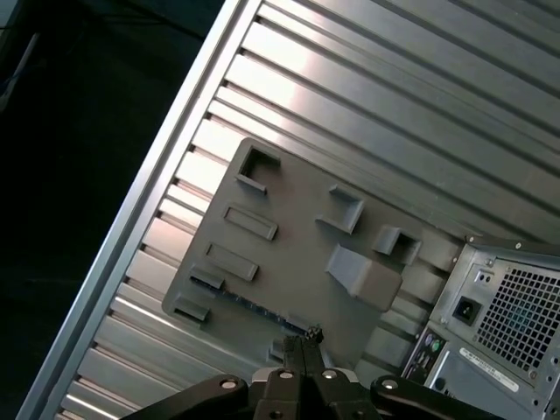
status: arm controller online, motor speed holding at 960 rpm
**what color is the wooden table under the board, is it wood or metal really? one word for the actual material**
metal

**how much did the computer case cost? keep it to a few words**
can't tell from the photo

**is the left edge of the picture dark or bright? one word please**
dark

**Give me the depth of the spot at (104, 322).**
Approximately 37.3 cm.

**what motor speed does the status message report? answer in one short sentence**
the motor speed is 960 rpm.

